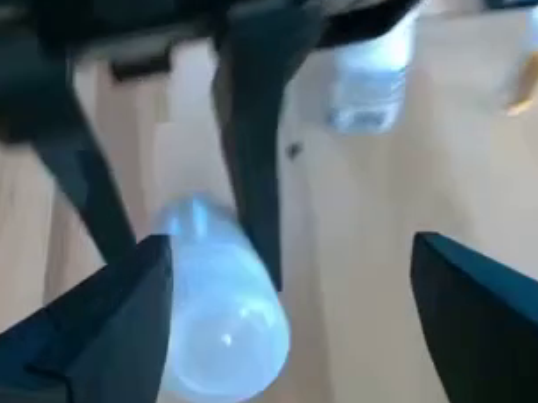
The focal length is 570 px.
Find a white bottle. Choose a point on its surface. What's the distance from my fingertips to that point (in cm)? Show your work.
Where the fingertips would meet: pixel (304, 257), depth ≈ 10.9 cm
White bottle: pixel (370, 62), depth ≈ 26.9 cm
Forward = object depth − fingertip depth = 26.9 − 10.9 = 16.0 cm
Right of the fingertips ≈ 4.7 cm
Down from the fingertips ≈ -6.4 cm
Total distance = √(forward² + right² + down²) = √(16.0² + 4.7² + (-6.4)²) = 17.9 cm
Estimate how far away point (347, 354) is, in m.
0.264
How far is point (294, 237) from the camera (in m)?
0.294
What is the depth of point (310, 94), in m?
0.337
